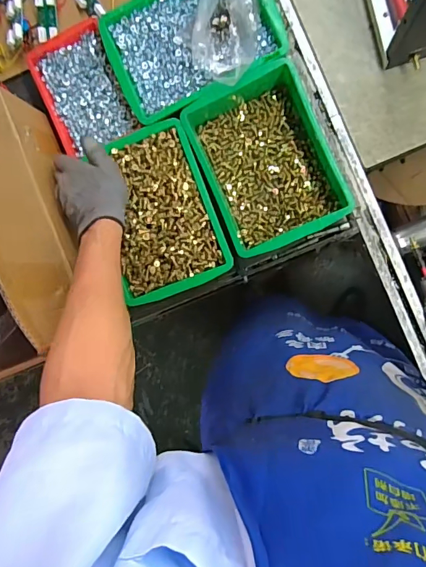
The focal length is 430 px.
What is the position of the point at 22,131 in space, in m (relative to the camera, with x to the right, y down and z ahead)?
(-0.294, -0.236, 0.649)

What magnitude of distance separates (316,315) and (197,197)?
93.2 centimetres

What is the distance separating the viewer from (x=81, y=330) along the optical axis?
0.401 m

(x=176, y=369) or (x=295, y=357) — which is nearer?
(x=295, y=357)

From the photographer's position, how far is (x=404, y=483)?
28.8cm

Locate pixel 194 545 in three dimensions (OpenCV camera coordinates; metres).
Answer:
(-0.009, 0.132, 0.218)

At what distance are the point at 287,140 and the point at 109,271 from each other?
1.200 feet

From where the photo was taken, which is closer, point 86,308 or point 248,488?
point 248,488

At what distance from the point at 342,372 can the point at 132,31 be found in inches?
22.89

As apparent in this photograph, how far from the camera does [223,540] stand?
24.3cm

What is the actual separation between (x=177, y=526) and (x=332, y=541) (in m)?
0.084

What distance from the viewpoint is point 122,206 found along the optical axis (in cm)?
54.6

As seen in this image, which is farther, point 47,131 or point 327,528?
point 47,131

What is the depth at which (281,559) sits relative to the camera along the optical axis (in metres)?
0.221

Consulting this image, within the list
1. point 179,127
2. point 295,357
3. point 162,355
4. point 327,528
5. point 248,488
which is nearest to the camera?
point 327,528

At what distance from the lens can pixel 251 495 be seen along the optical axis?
10.56 inches

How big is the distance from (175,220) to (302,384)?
0.295 meters

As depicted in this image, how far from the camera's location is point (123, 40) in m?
0.649

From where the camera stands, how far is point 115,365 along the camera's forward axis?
0.393m

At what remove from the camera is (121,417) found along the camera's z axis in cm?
31.1

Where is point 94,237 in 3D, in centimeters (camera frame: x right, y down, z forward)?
(-13.9, -5.4, 49.7)

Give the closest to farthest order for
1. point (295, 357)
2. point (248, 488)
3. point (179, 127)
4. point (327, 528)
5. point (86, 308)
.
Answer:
1. point (327, 528)
2. point (248, 488)
3. point (86, 308)
4. point (295, 357)
5. point (179, 127)

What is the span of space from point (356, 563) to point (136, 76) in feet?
2.179
